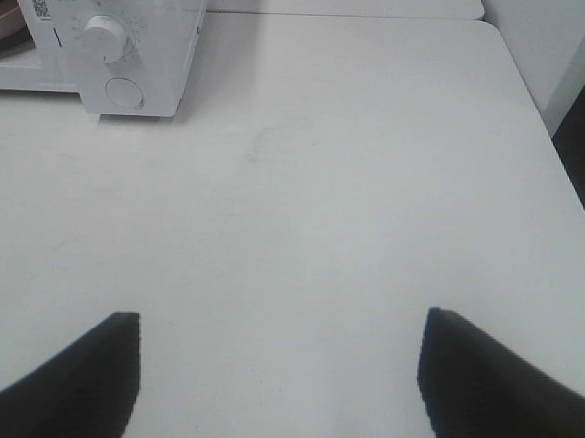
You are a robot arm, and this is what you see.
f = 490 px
1. In the approach direction, what's the distance between the fingertips and the microwave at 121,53? Reply in plain English.
Approx. 36.4 cm.
2. To aim straight at the round button at 124,93, how far up or down in the end effector's frame should the gripper travel? Reply in plain English.
Around 1.3 cm up, I think.
3. The round button at 124,93: how far in front of the fingers, along the direction the hand points? Reply in plain English.
40.4 cm in the pointing direction.
